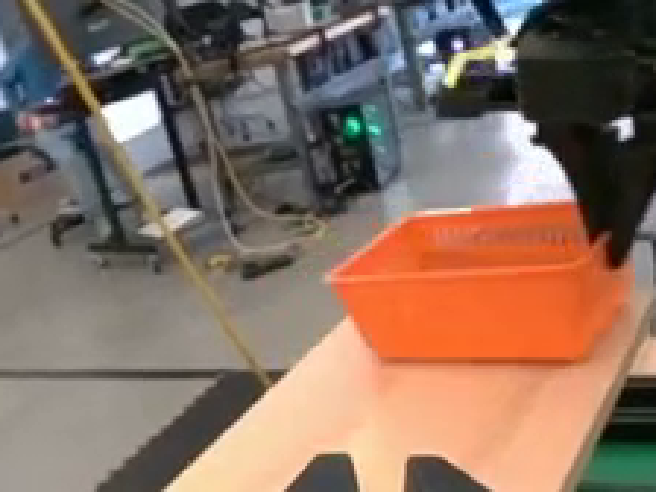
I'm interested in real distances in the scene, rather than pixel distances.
<question>Give me the direct distance from point column 153, row 279 to point column 16, row 259. A rough figure will do.</question>
<answer>~1.4 m</answer>
<question>is point column 1, row 159 more distant from the lens than point column 153, row 279</question>
<answer>yep</answer>
<question>Please tell me the depth of point column 232, row 238 as seen from the camera. A rough figure will do.</question>
<answer>~4.5 m</answer>
<question>Tell me how far into the scene point column 165, row 311 sits, measured from the camera. A rough figure will do.</question>
<answer>~3.9 m</answer>
<question>What's the depth of point column 16, row 259 in this frame? A rough figure will do.</question>
<answer>~5.4 m</answer>
